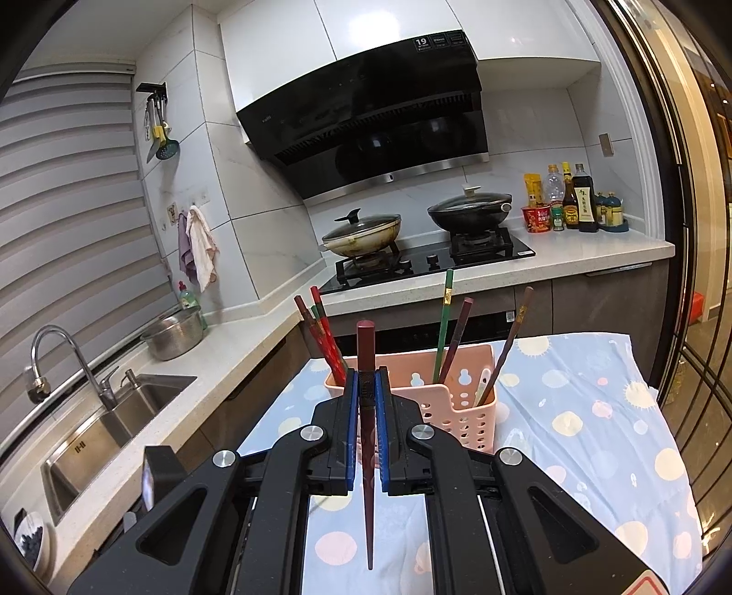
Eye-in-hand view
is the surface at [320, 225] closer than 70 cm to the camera No
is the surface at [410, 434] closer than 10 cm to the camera Yes
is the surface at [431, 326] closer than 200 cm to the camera Yes
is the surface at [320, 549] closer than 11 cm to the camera No
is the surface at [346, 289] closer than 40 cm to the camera No
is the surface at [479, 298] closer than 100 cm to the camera Yes
